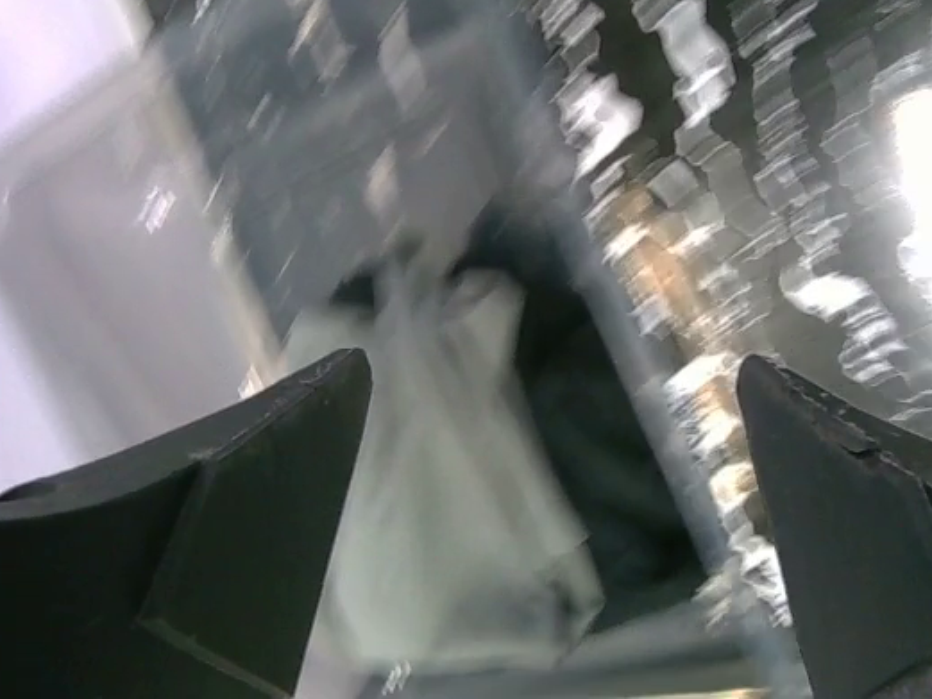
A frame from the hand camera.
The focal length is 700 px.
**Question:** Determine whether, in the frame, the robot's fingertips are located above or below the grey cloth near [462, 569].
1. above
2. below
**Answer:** 1

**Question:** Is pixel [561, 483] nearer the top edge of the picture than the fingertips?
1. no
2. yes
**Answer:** 1

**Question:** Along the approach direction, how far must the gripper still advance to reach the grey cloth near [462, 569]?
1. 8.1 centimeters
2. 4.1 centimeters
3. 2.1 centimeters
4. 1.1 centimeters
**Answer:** 3

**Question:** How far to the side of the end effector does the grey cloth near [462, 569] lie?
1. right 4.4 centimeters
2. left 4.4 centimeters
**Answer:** 2

